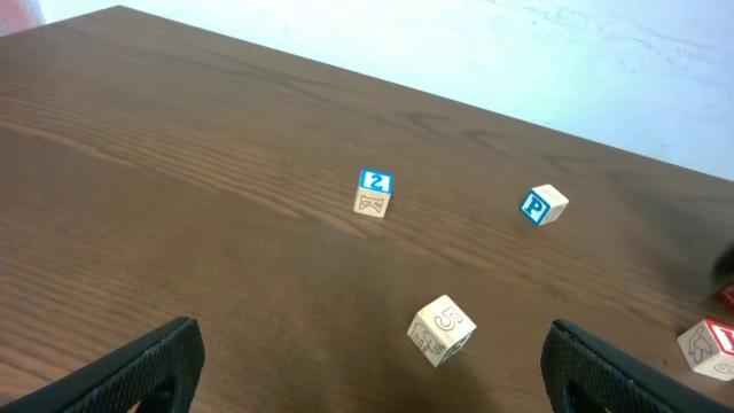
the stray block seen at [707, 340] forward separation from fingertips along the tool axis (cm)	13.9
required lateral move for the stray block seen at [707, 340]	right
